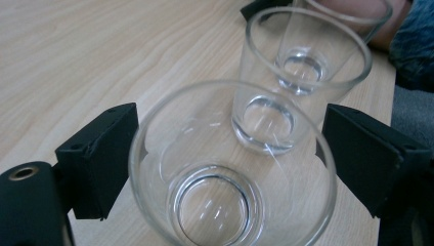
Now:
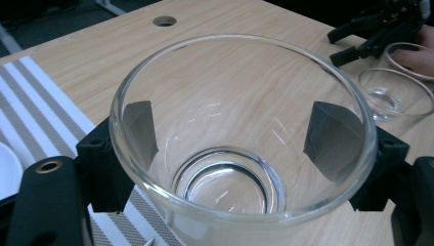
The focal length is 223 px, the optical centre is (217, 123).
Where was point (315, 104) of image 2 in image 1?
moved
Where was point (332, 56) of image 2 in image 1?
[243, 10]
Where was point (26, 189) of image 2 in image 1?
on the gripper
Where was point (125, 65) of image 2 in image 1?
out of view
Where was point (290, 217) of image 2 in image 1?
moved
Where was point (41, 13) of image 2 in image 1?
out of view
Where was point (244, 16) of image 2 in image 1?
out of view
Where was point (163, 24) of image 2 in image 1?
out of view
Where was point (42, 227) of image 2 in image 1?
on the gripper
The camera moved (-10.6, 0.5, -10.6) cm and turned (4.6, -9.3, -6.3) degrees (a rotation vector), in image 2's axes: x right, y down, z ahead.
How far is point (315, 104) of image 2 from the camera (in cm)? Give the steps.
In image 1: it moved, so can't triangulate
Estimated depth ~ 10.6 cm
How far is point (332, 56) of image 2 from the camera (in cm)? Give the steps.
In image 1: (243, 10)
Lens distortion: small
Without the rotation = (243, 10) rotated by (-4.6, 9.3, 6.3) degrees = (290, 33)
Disparity in x = 290 - 332 = -42 px
Pixels from centre = 290 - 217 = 73 px
Depth = (focal length * move right - pixels from centre * move ahead) / disparity = (223 * (-10.6) - 73 * (-10.6)) / (-42) = (-2363.8 - (-773.8)) / (-42) = -1590 / (-42) = 37.9 cm
